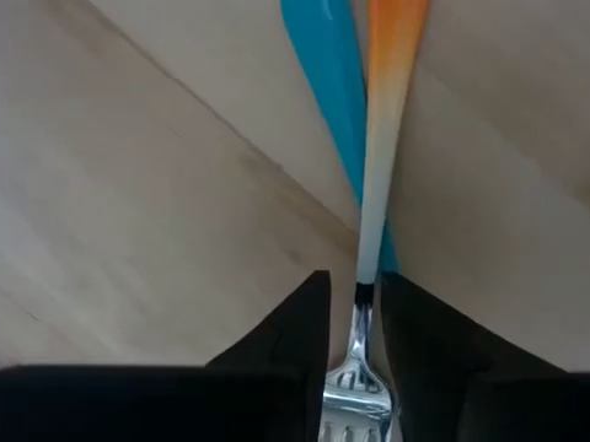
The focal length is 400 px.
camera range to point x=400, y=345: 8.5 cm
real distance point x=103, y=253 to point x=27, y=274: 3.4 cm
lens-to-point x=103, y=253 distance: 14.1 cm
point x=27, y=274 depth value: 15.1 cm
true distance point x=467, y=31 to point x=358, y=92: 3.2 cm
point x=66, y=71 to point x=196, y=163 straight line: 5.1 cm
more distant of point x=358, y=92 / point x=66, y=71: point x=66, y=71
